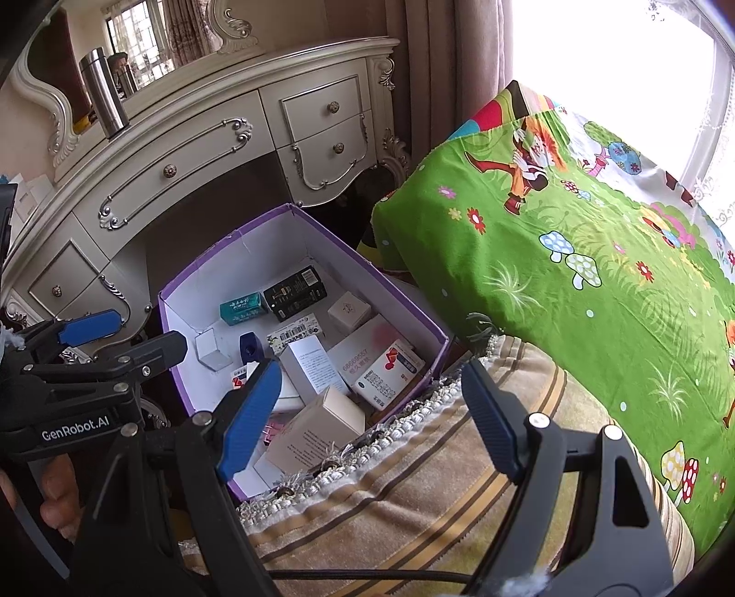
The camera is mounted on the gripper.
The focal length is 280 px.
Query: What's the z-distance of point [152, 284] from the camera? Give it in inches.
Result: 35.4 inches, roughly.
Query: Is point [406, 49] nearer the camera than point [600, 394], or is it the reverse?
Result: That would be point [600, 394].
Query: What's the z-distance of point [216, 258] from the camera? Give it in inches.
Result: Its depth is about 14.2 inches.
